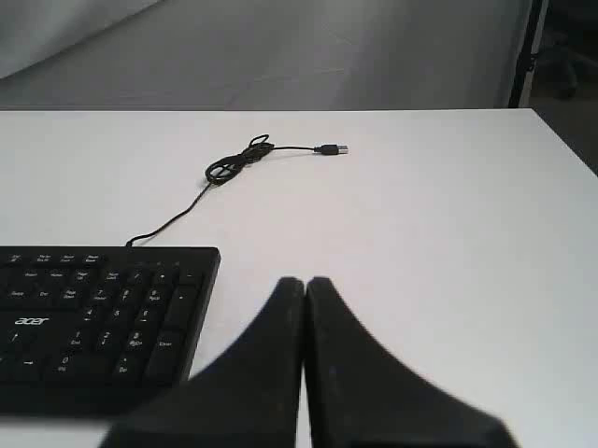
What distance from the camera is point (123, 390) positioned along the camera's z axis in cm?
26.6

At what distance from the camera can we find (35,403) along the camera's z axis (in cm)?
26.6

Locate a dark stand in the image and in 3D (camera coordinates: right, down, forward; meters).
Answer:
(526, 52), at (0.444, -0.297, 0.904)

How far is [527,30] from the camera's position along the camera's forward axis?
889 mm

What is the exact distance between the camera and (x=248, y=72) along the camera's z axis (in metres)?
0.960

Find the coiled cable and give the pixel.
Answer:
[234,164]

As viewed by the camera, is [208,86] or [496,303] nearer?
[496,303]

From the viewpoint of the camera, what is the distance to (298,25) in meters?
0.905

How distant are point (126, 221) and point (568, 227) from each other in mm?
407

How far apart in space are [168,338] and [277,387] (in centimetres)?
24.7

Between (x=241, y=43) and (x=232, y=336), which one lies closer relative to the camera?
(x=232, y=336)

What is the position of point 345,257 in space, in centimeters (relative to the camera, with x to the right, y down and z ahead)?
(4.0, 4.4, 39.0)

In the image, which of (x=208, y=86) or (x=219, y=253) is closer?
(x=219, y=253)

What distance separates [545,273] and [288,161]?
0.933 ft

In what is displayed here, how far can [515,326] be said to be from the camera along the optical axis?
32.6 centimetres

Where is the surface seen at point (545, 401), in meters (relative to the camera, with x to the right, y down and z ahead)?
(0.147, 0.117, 0.277)

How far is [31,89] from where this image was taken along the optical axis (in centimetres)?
99.7

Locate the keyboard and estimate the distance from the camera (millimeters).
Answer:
(92, 317), 307 millimeters

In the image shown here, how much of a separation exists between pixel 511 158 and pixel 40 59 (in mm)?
924

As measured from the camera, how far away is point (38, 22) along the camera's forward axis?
922mm
